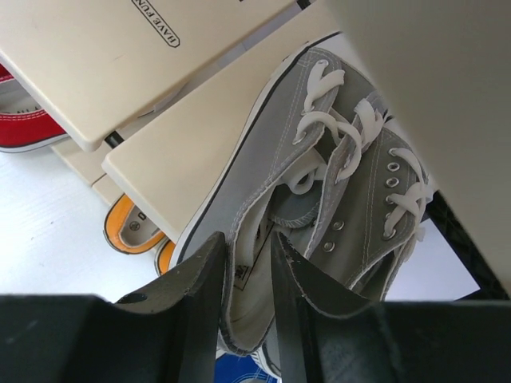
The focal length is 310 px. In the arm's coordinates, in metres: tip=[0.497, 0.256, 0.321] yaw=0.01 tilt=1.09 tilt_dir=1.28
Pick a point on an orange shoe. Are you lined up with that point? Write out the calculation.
Orange shoe: pixel (132, 233)
Going straight down, the gripper lands at: (242, 236)
Error right in the picture ≈ -0.021 m
Error up in the picture ≈ 0.002 m
Picture right, in the arm's axes = (cos(yaw), sin(yaw)) = (cos(0.01), sin(0.01)) = (1.000, 0.010)
Picture up, in the arm's axes = (-sin(yaw), cos(yaw)) = (-0.010, 1.000)
Move = error right · picture right + error up · picture up = -0.021 · (1.000, 0.010) + 0.002 · (-0.010, 1.000) = (-0.021, 0.002) m
Target = tip + move = (0.497, 0.256) + (-0.021, 0.002) = (0.476, 0.258) m
Distance to move = √((-0.021)² + 0.002²) = 0.021 m
Lined up (within 0.02 m)? 0.021 ≥ 0.02, so no
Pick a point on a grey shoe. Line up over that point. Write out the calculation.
Grey shoe: pixel (297, 179)
Going straight down, the gripper lands at: (242, 236)
Error right in the picture ≈ 0.032 m
Error up in the picture ≈ 0.031 m
Picture right, in the arm's axes = (cos(yaw), sin(yaw)) = (cos(0.01), sin(0.01)) = (1.000, 0.010)
Picture up, in the arm's axes = (-sin(yaw), cos(yaw)) = (-0.010, 1.000)
Move = error right · picture right + error up · picture up = 0.032 · (1.000, 0.010) + 0.031 · (-0.010, 1.000) = (0.032, 0.031) m
Target = tip + move = (0.497, 0.256) + (0.032, 0.031) = (0.529, 0.287) m
Distance to move = √(0.032² + 0.031²) = 0.045 m
Lined up to begin with (within 0.02 m)? 0.045 ≥ 0.02, so no
